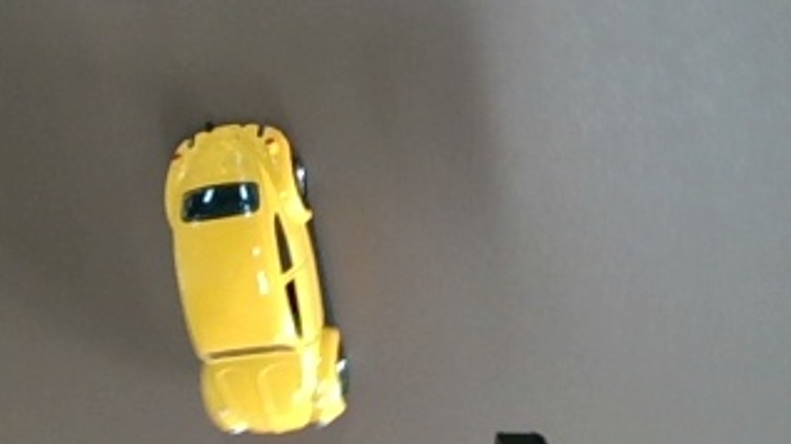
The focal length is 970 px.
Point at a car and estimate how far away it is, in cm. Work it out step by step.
Position in the image: (255, 313)
Opposite edges: (215, 125), (287, 433)
Apparent span = √((287 - 215)² + (433 - 125)²) = 316 px
True span ≈ 10.5 cm
Depth = focal length · true span / apparent span = 970 · 10.5 / 316 = 32.2 cm
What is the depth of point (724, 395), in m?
0.310
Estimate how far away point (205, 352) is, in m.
0.309
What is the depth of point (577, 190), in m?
0.312
